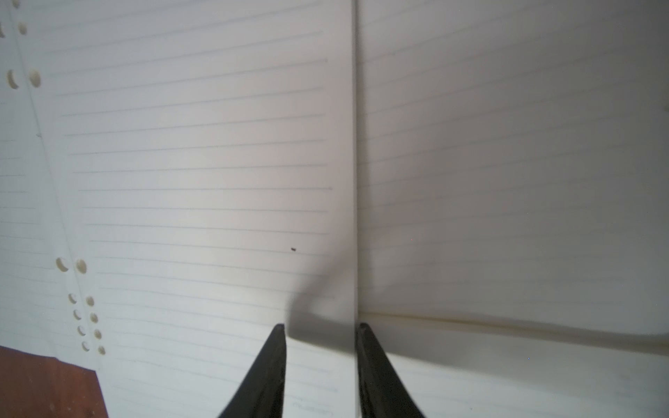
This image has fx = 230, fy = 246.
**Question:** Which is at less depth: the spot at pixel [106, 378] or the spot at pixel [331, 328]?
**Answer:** The spot at pixel [331, 328].

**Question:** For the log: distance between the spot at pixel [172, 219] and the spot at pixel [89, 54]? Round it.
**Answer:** About 7 centimetres.

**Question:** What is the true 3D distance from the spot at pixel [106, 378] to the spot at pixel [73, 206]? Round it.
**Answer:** About 10 centimetres.

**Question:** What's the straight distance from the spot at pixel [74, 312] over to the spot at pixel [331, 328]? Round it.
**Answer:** About 15 centimetres.

